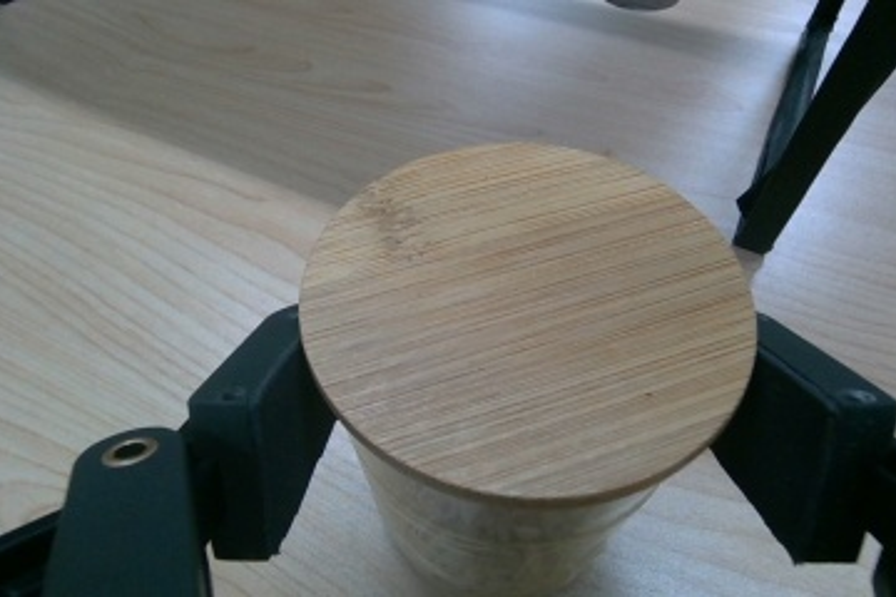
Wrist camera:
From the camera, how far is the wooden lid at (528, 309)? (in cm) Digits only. 7.5
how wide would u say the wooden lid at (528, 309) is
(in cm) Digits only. 6.2
